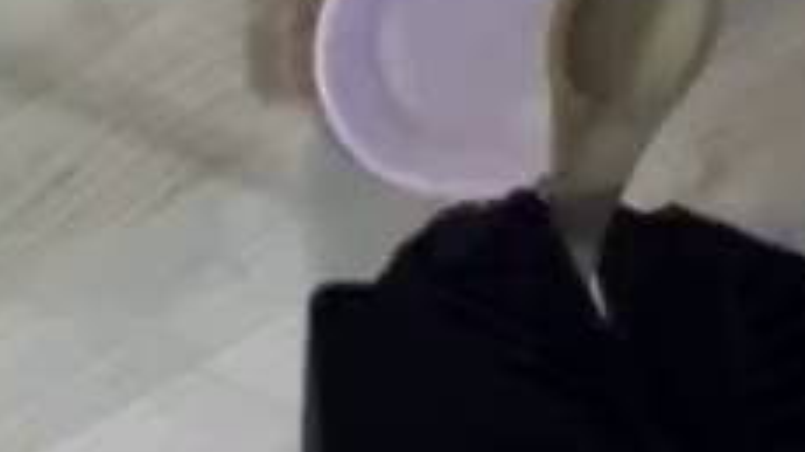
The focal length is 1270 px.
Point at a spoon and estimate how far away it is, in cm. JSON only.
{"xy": [621, 57], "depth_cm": 19.8}
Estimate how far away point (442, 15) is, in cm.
31.6
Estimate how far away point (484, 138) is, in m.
0.325
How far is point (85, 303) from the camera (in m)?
0.348
